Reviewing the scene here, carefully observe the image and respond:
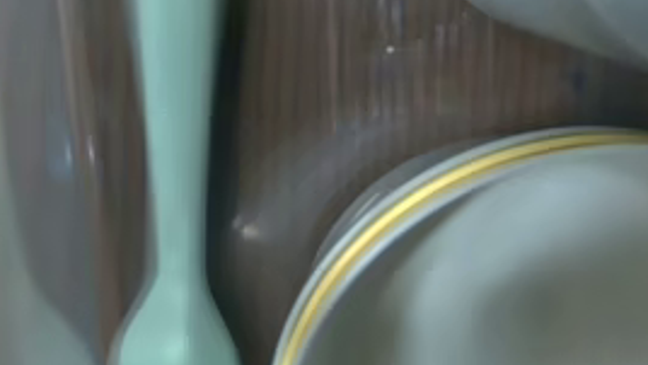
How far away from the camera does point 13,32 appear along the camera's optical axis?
183mm

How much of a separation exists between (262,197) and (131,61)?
0.157 feet

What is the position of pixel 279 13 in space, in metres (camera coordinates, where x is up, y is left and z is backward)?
(0.042, 0.011, -0.192)

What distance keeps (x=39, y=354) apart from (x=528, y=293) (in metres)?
0.126

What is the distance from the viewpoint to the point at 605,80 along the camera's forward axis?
209 millimetres

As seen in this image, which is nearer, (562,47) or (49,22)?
(49,22)

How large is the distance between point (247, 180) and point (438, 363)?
0.066 m

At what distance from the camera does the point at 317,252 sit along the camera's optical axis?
0.207m

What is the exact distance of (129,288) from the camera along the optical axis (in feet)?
0.668

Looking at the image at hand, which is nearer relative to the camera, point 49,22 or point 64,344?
point 49,22

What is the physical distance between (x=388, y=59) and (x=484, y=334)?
0.072 meters

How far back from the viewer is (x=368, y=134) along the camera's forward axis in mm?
203

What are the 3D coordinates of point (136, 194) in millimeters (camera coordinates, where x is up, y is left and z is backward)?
(-3, 48, -197)

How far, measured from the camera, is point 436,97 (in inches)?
7.99

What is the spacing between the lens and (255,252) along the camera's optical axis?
0.676 ft

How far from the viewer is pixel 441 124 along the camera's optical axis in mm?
205

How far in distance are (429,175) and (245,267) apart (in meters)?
0.066

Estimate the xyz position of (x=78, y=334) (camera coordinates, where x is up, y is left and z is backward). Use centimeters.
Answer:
(-4.1, 6.6, -20.5)

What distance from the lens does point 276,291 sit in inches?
8.26

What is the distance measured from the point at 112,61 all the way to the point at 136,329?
0.066m
